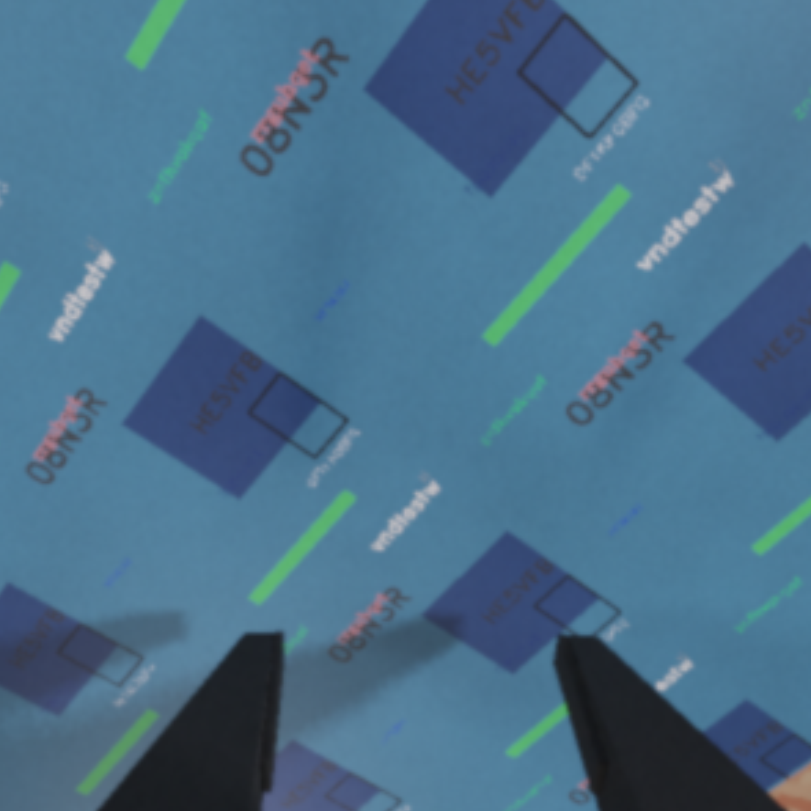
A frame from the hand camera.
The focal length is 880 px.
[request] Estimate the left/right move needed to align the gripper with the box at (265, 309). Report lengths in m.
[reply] left 0.019 m
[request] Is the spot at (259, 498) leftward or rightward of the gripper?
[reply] left
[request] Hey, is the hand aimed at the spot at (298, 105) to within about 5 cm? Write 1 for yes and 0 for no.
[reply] 0
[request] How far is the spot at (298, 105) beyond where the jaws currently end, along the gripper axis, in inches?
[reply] 0.5 in
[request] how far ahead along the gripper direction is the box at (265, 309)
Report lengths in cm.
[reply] 1.3 cm
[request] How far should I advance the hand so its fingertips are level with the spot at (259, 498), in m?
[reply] 0.013 m
